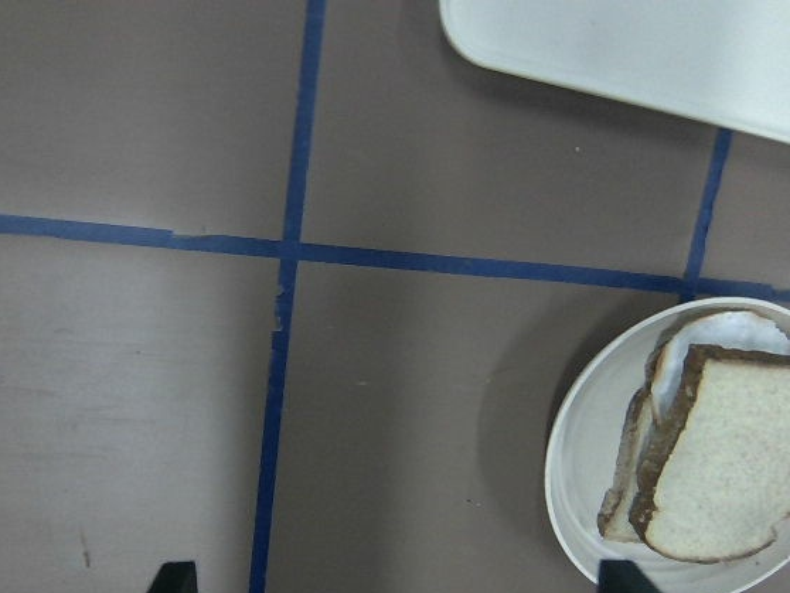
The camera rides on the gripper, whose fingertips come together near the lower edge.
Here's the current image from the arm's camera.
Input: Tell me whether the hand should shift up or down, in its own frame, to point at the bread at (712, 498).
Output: Down.
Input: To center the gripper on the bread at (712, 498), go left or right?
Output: Right.
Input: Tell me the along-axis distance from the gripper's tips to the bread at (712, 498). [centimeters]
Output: 22.0cm.
